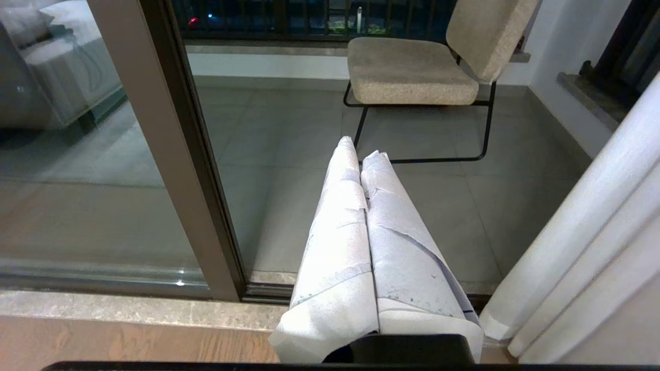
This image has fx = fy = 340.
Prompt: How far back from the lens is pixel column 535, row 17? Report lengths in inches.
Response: 73.2 in.

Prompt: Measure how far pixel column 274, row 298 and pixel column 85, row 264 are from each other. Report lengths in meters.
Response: 0.680 m.

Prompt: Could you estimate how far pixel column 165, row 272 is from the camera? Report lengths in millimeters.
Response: 1103 mm.

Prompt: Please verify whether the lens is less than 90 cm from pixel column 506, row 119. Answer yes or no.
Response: No.

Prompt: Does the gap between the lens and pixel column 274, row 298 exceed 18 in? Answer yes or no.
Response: Yes.

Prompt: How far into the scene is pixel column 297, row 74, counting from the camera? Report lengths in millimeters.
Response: 2167 mm.

